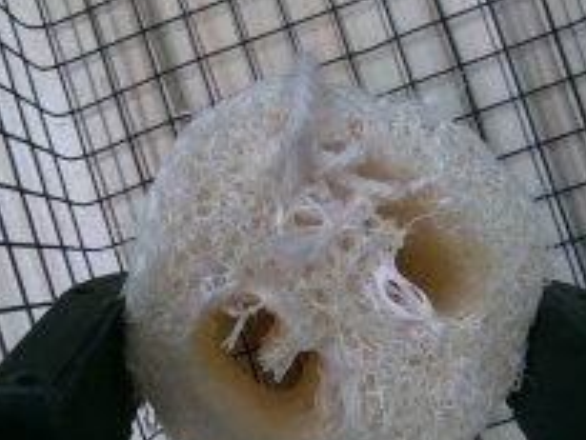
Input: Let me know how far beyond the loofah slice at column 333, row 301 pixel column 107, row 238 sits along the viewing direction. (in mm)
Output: 93
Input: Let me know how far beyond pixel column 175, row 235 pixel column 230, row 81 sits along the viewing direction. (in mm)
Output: 95
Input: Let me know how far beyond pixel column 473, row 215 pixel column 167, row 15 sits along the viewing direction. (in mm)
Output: 93
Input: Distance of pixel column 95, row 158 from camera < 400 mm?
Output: yes
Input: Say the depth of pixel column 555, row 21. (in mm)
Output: 169
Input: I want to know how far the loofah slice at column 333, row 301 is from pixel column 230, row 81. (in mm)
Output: 108
